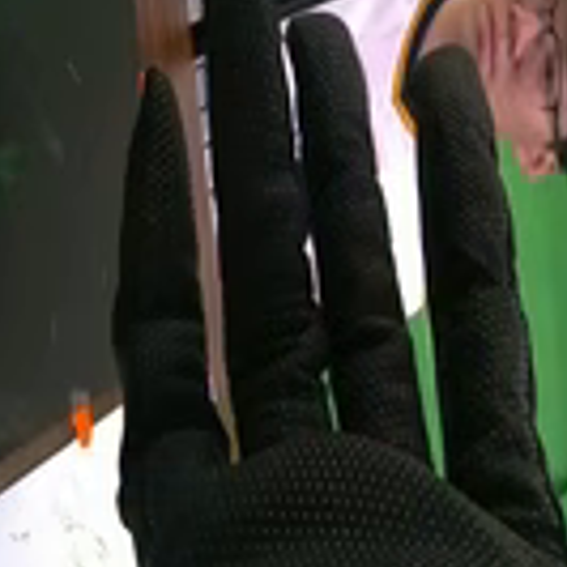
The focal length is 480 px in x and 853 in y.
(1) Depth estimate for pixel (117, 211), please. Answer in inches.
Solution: Close to 12.9 in.
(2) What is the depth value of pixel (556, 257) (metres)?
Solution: Somewhere near 1.207 m.
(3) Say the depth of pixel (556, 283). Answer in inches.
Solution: Close to 47.5 in.
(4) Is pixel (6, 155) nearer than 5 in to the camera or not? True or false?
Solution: False
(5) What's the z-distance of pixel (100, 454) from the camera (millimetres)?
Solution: 278 mm or so.
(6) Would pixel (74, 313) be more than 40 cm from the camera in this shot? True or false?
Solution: False
